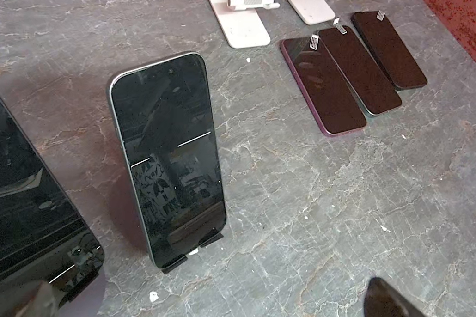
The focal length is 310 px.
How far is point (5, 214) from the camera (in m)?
0.16
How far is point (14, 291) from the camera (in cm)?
17.1
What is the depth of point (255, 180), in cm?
33.5
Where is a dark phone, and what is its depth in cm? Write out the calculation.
Location: (322, 83)
Endpoints: (299, 38), (347, 132)
Size in pixels = sqrt((347 - 299)**2 + (132 - 38)**2) = 106 px
Real size ~ 14.4 cm
Depth = focal length * real size / size in pixels = 310 * 14.4 / 106 = 42.1 cm
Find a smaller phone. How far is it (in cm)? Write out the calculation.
Location: (371, 85)
Endpoints: (330, 28), (388, 110)
Size in pixels = sqrt((388 - 330)**2 + (110 - 28)**2) = 100 px
Real size ~ 14.4 cm
Depth = focal length * real size / size in pixels = 310 * 14.4 / 100 = 44.6 cm
